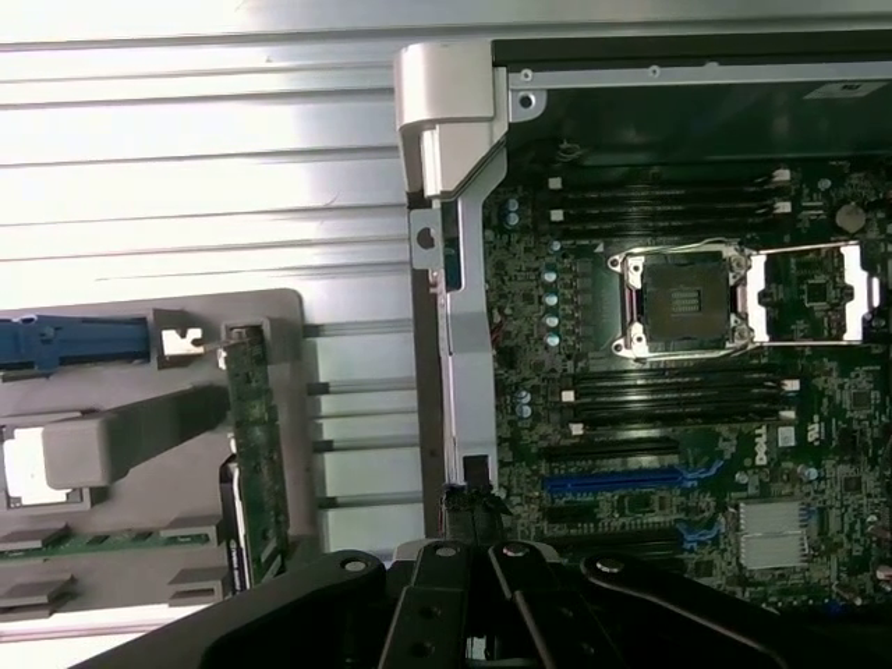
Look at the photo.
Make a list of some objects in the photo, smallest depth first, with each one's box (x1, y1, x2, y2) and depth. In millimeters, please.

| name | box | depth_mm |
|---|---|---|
| gray plastic block | [42, 386, 229, 491] | 231 |
| blue plastic tool | [0, 315, 151, 375] | 236 |
| gray plastic block | [146, 308, 198, 369] | 336 |
| gray plastic block | [169, 566, 231, 605] | 350 |
| gray plastic block | [0, 574, 74, 608] | 350 |
| gray plastic block | [159, 514, 223, 545] | 351 |
| green computer motherboard | [484, 159, 892, 608] | 365 |
| gray foam tray | [0, 290, 318, 610] | 371 |

